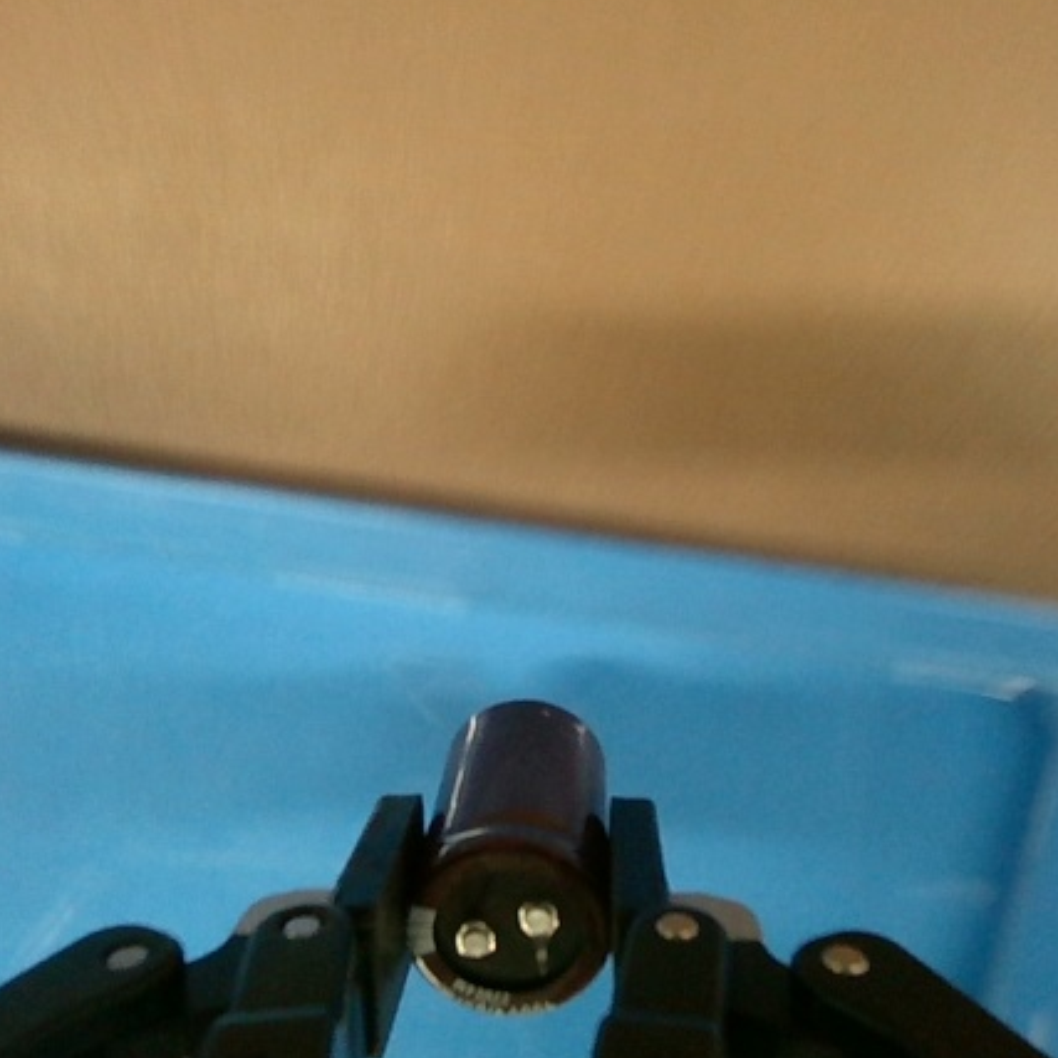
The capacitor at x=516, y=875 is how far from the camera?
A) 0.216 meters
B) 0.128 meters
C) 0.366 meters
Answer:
B) 0.128 meters
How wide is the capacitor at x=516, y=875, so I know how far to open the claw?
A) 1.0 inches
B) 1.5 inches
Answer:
A) 1.0 inches
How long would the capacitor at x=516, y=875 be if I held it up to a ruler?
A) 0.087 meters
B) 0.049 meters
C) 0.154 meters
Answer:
B) 0.049 meters
